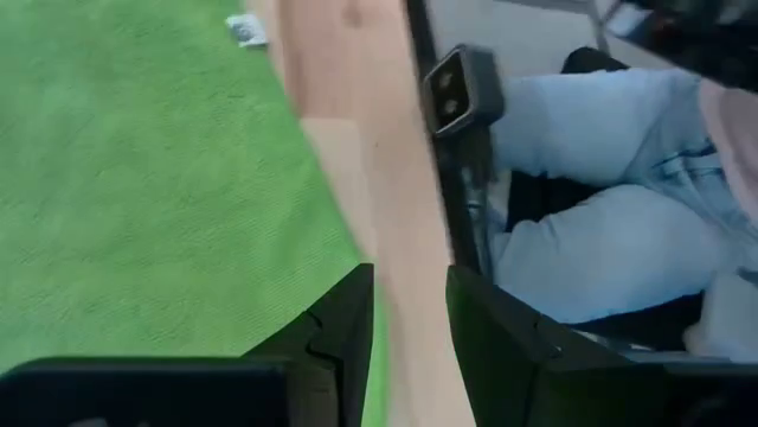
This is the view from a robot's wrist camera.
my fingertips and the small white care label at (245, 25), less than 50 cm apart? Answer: Yep.
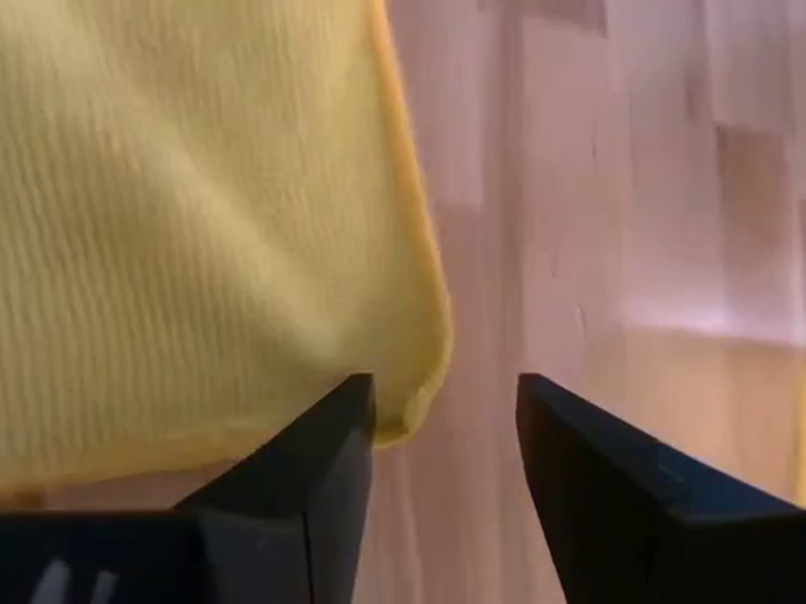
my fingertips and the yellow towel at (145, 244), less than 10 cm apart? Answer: Yep.
